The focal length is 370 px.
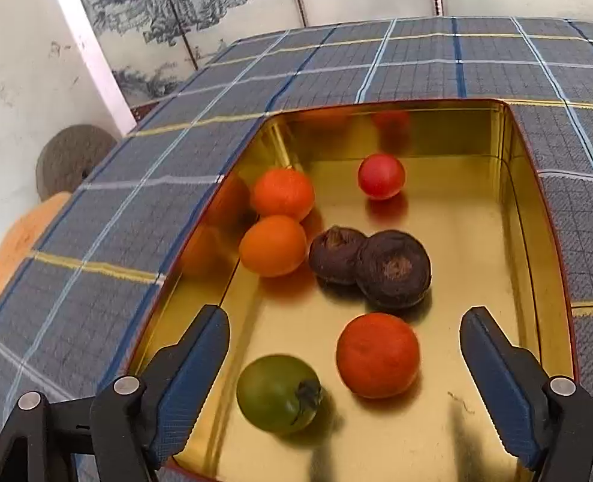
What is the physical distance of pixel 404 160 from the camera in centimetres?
26.3

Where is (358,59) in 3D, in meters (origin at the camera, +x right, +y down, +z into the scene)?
(0.076, -0.236, 0.434)

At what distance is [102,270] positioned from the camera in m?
0.28

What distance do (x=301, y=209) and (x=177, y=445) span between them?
175mm

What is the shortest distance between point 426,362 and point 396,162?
12.8 cm

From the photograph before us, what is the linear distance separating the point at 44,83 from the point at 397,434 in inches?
69.50

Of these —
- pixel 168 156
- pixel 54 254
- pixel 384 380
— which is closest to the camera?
pixel 384 380

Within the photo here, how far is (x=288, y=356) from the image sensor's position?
15.4 centimetres

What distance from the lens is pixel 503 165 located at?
0.728ft

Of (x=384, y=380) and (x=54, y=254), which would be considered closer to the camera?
(x=384, y=380)

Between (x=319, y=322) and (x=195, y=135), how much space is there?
11.48 inches

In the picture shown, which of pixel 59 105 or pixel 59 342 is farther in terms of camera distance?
pixel 59 105

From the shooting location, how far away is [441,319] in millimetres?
174

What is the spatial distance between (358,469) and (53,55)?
5.975 feet

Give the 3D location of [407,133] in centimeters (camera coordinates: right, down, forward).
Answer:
(7.9, -7.6, 24.7)

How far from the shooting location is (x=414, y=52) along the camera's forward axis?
411mm

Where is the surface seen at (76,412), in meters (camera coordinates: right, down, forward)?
(-0.054, 0.042, 0.070)

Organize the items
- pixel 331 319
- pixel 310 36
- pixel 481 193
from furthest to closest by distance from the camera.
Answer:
pixel 310 36, pixel 481 193, pixel 331 319

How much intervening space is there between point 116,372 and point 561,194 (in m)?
0.31

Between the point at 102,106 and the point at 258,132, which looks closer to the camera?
the point at 258,132

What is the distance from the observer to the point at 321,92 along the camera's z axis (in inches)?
15.20

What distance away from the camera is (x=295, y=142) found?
0.28 m

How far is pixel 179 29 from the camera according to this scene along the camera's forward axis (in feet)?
3.98
